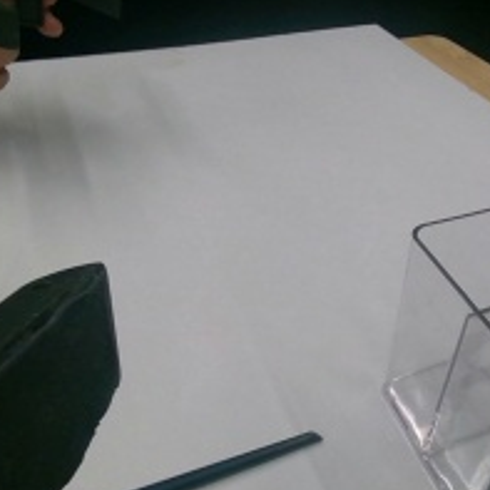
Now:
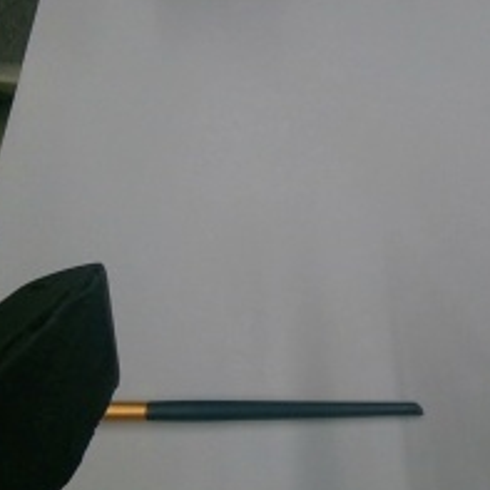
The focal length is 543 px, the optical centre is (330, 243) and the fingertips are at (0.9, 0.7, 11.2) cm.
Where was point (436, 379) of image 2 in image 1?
[324, 410]
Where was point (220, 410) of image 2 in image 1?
out of view
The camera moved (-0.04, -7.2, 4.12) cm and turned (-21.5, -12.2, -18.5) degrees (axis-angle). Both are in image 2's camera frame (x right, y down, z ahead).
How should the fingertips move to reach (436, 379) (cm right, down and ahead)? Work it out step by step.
In image 1: (324, 410)
Lens distortion: small
With the camera's turn undone = (324, 410) rotated by (21.5, 12.2, 18.5) degrees = (419, 213)
Shift in y = 213 - 379 = -166 px
Pixels from centre = 213 - 243 = -30 px
Depth = (focal length * move down - pixels from centre * move ahead) / shift = (543 * (-7.2) - (-30) * 4.12) / (-166) = (-3909.6 - (-123.6)) / (-166) = -3786 / (-166) = 22.8 cm
Right of the camera = (x - centre x) * depth / focal length = (436 - 330) * 22.8 / 543 = 4.5 cm
Down from the camera = (y - centre y) * depth / focal length = (379 - 243) * 22.8 / 543 = 5.7 cm
Offset = (right, down, depth) - fingertips = (4.5, 5.7, 22.8) - (0.9, 0.7, 11.2) = (3.6, 5.0, 11.6) cm
If I closed now, would that point be between the fingertips? no
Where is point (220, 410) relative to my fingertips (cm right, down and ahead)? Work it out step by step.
In image 1: out of view, so can't triangulate
Estimated depth ≈ 21.0 cm
Right of the camera = (x - centre x) * depth / focal length = (220 - 330) * 21.0 / 543 = -4.3 cm
Down from the camera = (y - centre y) * depth / focal length = (410 - 243) * 21.0 / 543 = 6.5 cm
Offset = (right, down, depth) - fingertips = (-4.3, 6.5, 21.0) - (0.9, 0.7, 11.2) = (-5.2, 5.8, 9.8) cm
If I closed now, would that point be between the fingertips? no
